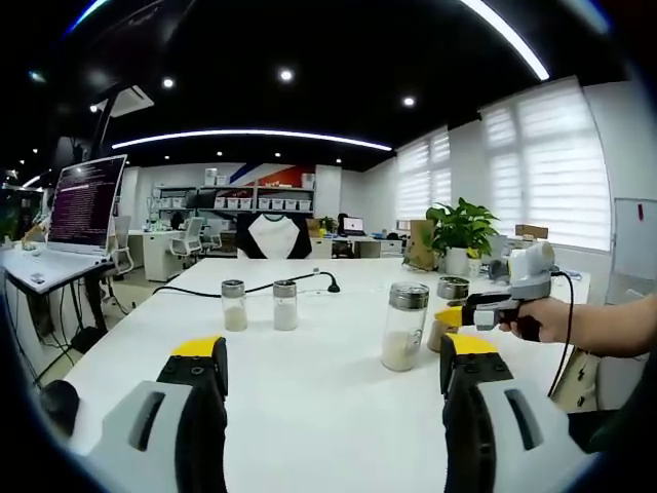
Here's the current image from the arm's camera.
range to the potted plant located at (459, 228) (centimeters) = 82.8
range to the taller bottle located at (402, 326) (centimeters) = 25.2
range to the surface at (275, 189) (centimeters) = 499.6
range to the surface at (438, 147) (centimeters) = 300.1
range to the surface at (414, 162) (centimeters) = 369.0
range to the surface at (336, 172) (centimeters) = 543.3
